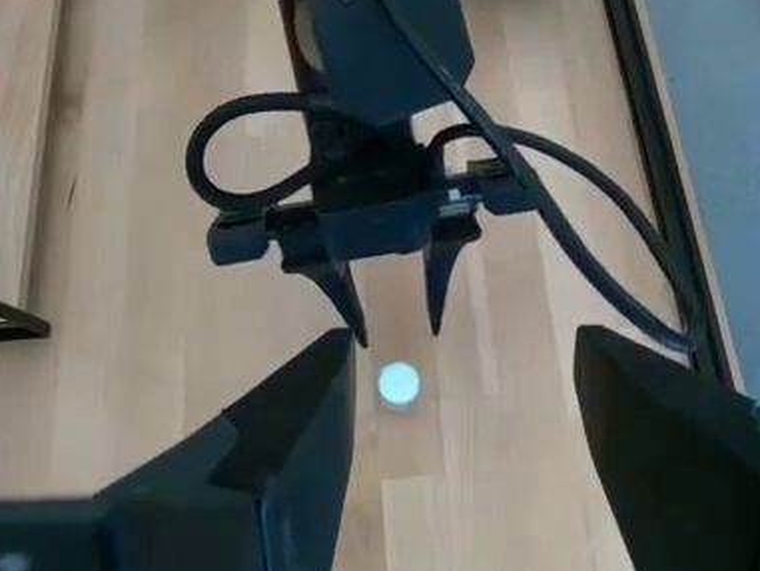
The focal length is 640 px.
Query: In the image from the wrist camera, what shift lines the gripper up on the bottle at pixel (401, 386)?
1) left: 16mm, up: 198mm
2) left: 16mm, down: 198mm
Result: 2
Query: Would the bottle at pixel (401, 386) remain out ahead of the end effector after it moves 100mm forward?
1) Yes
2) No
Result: 1
